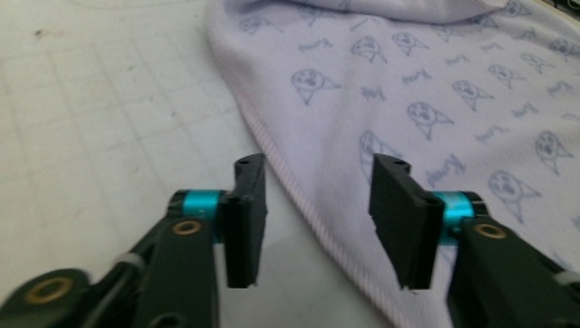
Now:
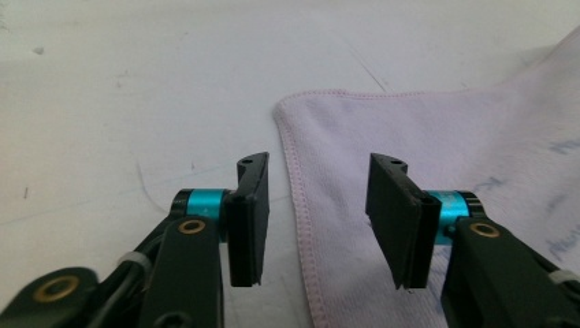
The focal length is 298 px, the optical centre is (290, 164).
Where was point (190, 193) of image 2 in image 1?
on the gripper
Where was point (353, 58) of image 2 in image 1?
out of view
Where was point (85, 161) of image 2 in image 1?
out of view
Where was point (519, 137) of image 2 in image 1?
out of view
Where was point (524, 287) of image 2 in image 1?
on the gripper
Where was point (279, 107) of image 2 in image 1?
out of view
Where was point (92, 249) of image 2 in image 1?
[24, 16]
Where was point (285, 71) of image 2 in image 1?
out of view
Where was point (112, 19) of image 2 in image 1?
out of view
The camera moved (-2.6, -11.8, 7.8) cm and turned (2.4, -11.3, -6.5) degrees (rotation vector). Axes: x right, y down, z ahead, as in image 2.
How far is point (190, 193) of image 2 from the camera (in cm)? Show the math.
In image 1: it moves with the camera, so can't triangulate
Depth by eye ≈ 8.0 cm
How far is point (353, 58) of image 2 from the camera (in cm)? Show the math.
In image 1: out of view, so can't triangulate
Depth by eye ≈ 20.4 cm
